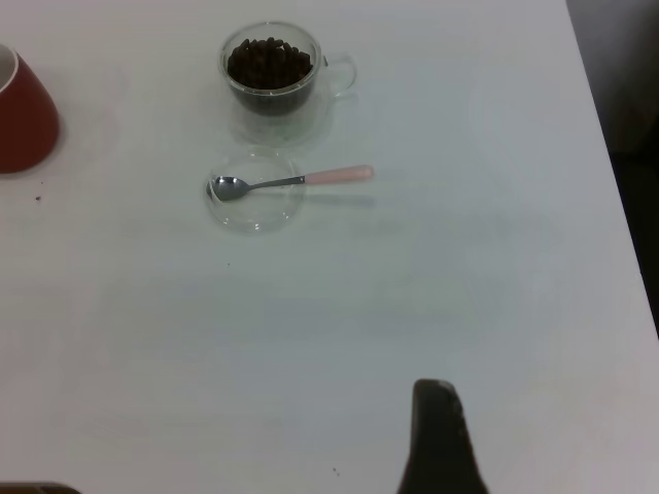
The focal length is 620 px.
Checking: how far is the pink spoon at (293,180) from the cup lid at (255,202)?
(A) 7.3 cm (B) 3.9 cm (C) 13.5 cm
B
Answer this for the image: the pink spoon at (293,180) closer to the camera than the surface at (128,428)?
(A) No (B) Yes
A
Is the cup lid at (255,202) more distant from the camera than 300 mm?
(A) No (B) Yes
B
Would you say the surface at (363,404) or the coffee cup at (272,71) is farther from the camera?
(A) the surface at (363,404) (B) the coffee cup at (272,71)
B
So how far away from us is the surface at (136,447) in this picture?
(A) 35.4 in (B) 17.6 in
B
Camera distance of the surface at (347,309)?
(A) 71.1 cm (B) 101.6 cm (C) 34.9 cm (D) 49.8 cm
D
